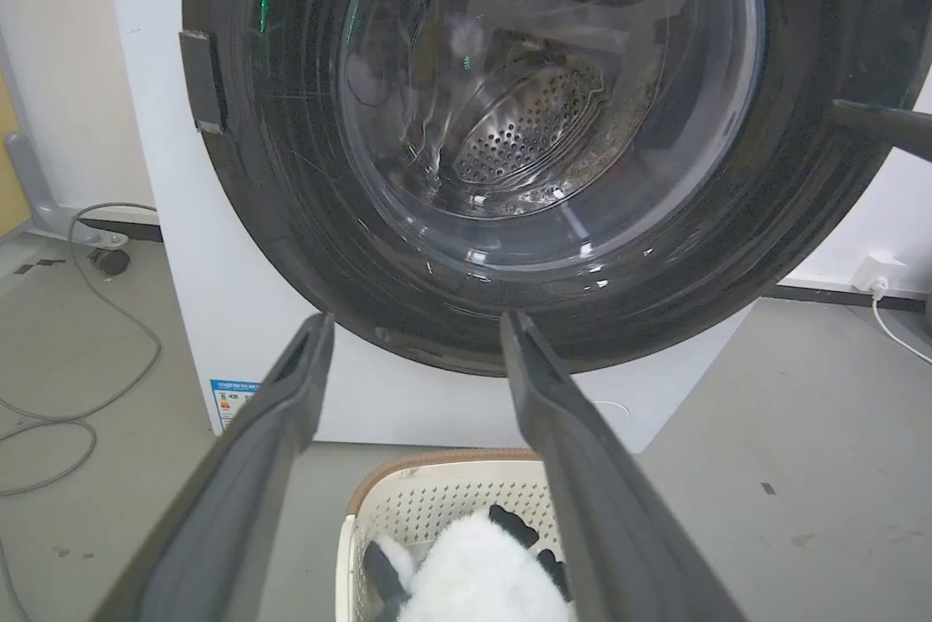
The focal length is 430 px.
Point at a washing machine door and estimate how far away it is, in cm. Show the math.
Pixel: (283, 215)
Opposite edges: (223, 188), (865, 188)
Size in the image = 865 − 223 = 642 px
Physical size ≈ 50.0 cm
Distance = focal length × physical size ÷ size in the image = 430 × 50.0 ÷ 642 = 33.5 cm
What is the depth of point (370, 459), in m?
0.59
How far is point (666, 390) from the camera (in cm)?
54.1
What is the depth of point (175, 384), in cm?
66.1
